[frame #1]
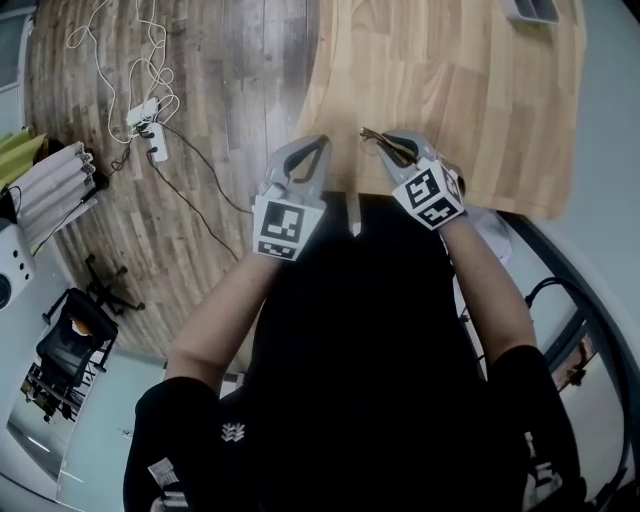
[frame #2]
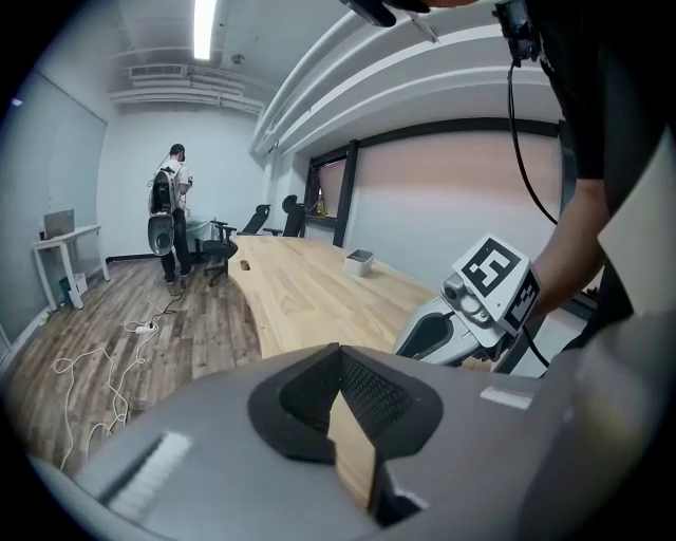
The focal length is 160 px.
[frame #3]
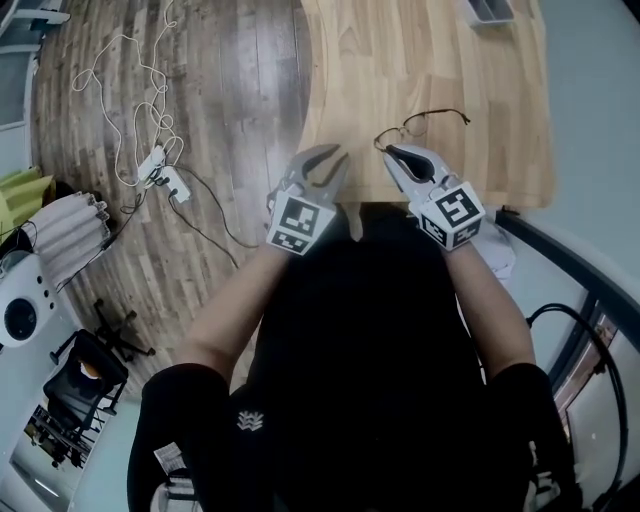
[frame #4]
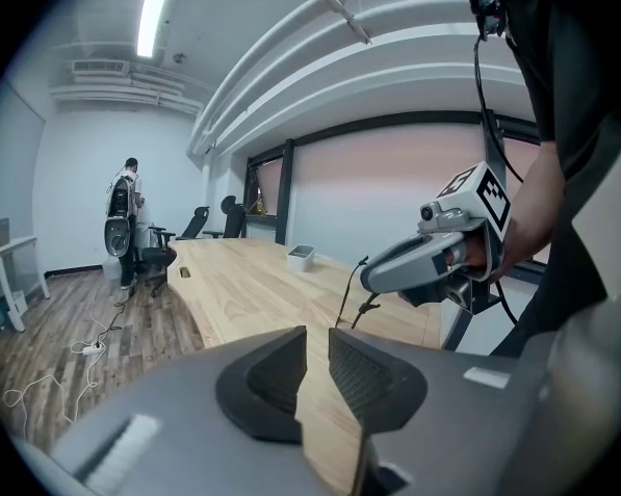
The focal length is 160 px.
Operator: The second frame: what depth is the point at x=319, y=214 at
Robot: 242.5 cm.
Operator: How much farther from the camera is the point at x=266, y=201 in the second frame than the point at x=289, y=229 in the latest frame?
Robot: 88.2 cm.
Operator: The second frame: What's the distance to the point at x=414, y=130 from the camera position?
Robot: 96.3 cm.
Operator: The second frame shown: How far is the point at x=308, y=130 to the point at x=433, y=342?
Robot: 243.1 cm.
